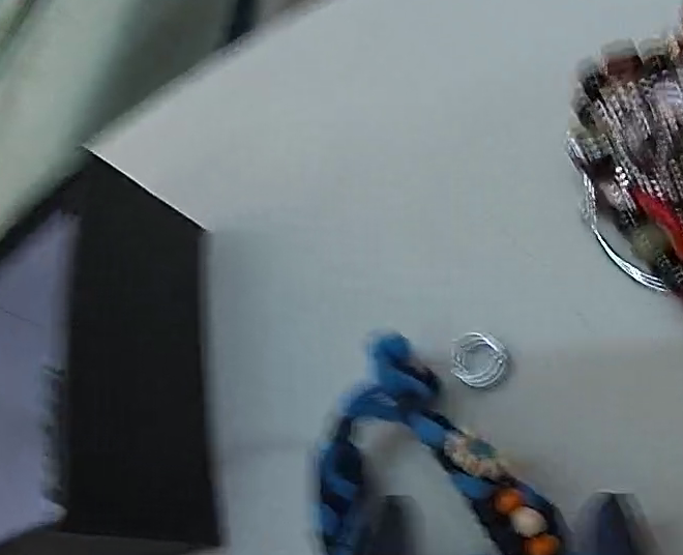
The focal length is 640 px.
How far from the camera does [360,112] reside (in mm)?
201

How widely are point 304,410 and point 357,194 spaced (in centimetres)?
6.4

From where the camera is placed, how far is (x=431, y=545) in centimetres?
13.2

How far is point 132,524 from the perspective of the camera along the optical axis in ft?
0.46

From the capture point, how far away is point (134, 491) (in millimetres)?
144

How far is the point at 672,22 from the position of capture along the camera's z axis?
5.87 inches

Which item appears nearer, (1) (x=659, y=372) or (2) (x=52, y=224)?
(1) (x=659, y=372)

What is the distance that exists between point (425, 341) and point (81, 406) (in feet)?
0.28

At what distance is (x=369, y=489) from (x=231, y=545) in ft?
0.16

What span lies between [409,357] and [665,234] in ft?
0.21

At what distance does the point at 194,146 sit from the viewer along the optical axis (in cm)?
25.0

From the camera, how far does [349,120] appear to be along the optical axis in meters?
0.20

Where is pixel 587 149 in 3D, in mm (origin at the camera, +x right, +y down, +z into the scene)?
(55, -31, 137)

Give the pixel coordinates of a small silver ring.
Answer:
(481, 356)

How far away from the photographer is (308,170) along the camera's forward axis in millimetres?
203

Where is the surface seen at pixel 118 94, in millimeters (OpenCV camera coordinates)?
(-149, -119, 388)

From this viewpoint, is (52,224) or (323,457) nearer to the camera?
(323,457)

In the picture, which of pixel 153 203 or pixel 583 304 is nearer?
pixel 583 304
